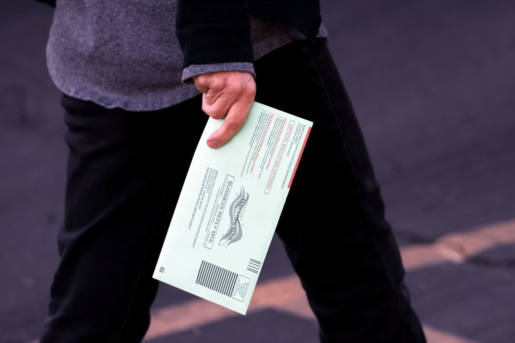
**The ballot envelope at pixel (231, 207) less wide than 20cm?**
Yes

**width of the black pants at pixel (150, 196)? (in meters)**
Best guess: 0.459m.

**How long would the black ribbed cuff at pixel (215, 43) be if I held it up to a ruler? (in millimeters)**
About 89mm.

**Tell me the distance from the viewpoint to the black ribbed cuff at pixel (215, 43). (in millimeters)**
Somewhere near 1209mm.

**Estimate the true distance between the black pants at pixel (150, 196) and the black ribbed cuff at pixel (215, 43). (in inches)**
10.6in or so.

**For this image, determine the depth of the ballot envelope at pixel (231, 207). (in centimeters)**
Approximately 127.0cm.

